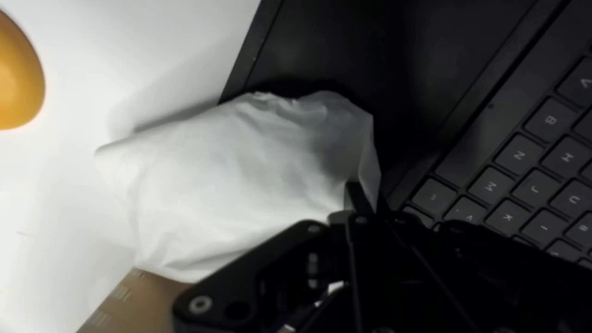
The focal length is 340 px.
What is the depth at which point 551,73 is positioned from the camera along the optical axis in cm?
14.7

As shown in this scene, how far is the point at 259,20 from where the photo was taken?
0.155 meters

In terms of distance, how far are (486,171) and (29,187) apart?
0.886 ft

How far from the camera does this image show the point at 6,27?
17.1cm

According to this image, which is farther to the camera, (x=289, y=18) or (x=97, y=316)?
(x=97, y=316)

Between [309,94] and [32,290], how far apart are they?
0.262m

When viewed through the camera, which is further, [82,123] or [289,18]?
[82,123]

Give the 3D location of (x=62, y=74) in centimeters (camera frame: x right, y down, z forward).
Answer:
(-12.7, -5.0, 18.2)

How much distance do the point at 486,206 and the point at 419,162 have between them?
43 mm

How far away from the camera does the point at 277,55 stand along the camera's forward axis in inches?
6.31

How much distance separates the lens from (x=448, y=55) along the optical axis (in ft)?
0.492

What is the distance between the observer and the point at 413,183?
17.6 centimetres

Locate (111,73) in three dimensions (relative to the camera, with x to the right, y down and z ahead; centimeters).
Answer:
(-9.9, -5.0, 17.9)

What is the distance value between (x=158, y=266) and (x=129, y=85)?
107mm

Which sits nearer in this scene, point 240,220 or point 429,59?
point 429,59

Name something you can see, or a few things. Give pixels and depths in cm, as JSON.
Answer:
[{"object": "crumpled white paper napkin", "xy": [240, 185], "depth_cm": 17.0}]

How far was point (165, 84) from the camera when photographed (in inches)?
6.99

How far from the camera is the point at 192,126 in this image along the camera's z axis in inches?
6.67
